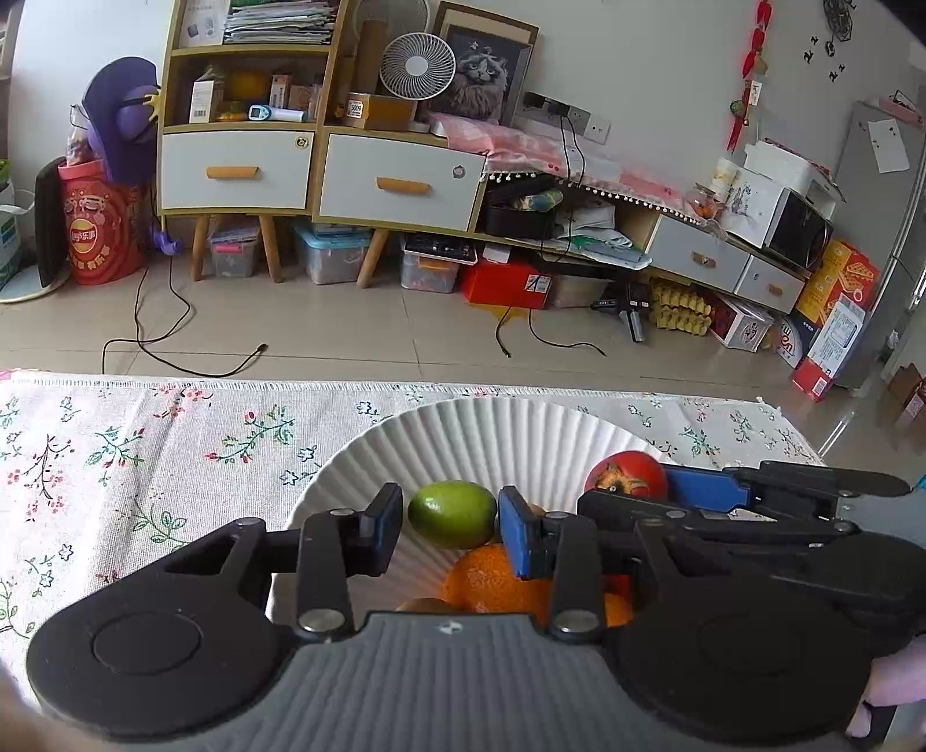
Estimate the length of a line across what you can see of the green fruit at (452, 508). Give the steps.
True size ≈ 2.5 cm
Opposite edges: (452, 480), (452, 548)
Size in pixels = 548 - 480 = 68 px
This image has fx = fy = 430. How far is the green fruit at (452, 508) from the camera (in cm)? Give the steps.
Distance from the camera = focal length · true size / size in pixels = 430 · 2.5 / 68 = 15.8 cm
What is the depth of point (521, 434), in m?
0.210
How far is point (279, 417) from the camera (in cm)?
22.8
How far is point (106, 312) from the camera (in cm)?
75.5
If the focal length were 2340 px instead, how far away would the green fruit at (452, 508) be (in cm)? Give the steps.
Distance from the camera = focal length · true size / size in pixels = 2340 · 2.5 / 68 = 86.0 cm
